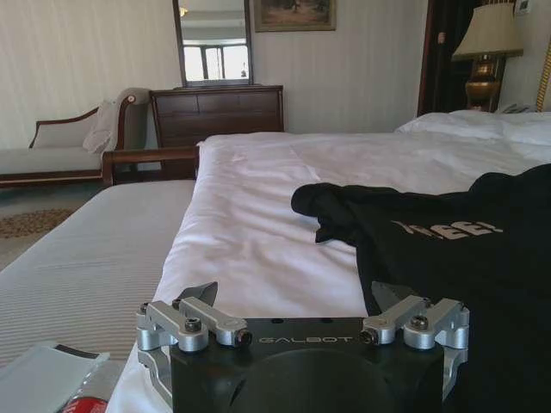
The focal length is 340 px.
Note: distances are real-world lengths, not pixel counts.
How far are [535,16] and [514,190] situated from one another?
240.0 centimetres

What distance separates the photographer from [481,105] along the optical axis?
97.14 inches

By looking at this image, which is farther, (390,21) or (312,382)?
(390,21)

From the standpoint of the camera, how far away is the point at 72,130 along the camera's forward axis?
319.9cm

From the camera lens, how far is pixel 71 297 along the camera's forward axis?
27.07 inches

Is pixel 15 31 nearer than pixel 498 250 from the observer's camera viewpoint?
No

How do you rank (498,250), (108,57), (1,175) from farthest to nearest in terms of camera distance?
(108,57) > (1,175) > (498,250)

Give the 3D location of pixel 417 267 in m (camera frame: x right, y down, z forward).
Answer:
(0.153, 0.061, 0.372)

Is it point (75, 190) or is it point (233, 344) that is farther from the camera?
point (75, 190)

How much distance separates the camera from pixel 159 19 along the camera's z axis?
10.285 ft

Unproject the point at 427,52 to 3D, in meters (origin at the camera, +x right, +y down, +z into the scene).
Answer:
(1.516, -1.615, 3.413)

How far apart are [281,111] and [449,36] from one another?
1.870 meters

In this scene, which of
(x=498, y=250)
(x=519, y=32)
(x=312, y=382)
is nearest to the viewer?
(x=312, y=382)

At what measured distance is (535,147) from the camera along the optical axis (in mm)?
1049

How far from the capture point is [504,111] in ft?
7.150

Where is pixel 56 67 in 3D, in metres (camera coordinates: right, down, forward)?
(-2.080, -1.355, 3.163)

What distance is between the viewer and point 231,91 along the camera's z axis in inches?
116.93

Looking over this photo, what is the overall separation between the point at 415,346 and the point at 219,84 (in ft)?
11.539

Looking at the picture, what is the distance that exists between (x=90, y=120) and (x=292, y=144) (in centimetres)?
271.7

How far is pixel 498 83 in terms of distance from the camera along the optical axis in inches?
94.33

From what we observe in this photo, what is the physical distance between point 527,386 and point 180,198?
1240mm

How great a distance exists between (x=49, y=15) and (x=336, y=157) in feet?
11.110

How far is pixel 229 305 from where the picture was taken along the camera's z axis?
357 mm
